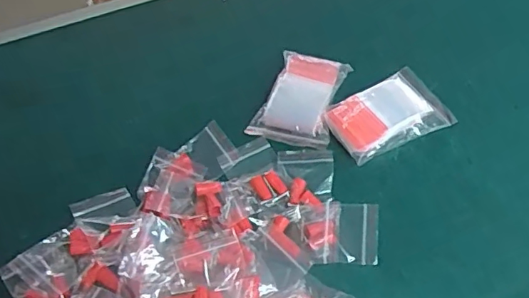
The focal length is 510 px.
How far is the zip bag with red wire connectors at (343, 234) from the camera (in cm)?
41.3
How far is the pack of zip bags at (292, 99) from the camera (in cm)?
50.8
